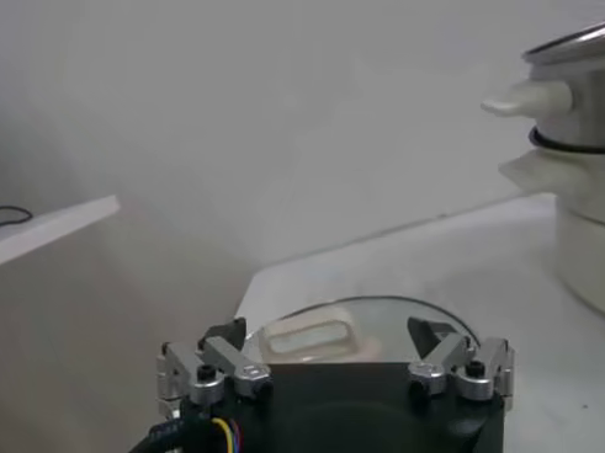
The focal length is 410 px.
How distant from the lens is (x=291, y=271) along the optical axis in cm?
64.5

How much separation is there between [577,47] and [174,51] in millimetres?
520

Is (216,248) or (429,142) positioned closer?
(429,142)

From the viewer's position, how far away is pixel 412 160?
629 mm

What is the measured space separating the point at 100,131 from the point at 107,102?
0.047 meters

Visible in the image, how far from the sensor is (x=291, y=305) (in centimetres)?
53.2

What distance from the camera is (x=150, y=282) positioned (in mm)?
719

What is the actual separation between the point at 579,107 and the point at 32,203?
77.0 centimetres

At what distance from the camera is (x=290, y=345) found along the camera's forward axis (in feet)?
1.214

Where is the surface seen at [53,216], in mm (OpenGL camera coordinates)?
(-288, 12, -469)

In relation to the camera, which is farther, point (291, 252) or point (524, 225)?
point (291, 252)

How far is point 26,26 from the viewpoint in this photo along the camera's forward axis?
23.70 inches

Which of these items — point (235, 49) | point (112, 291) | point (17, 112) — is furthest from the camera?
point (112, 291)

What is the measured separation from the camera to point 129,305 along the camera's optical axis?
2.410ft

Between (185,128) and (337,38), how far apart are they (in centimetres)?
26.6

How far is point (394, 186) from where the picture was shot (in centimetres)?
64.4

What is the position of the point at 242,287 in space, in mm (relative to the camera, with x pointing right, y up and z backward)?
(-106, -107, -713)

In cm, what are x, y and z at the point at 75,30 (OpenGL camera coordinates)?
(-33.5, 29.0, -59.9)

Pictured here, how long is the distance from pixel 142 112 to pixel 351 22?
343mm

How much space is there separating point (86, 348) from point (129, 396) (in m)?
0.128

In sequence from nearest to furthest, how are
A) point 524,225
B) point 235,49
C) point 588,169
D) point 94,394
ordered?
point 588,169 → point 524,225 → point 235,49 → point 94,394

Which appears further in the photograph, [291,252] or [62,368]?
[62,368]

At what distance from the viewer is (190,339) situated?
29.47 inches
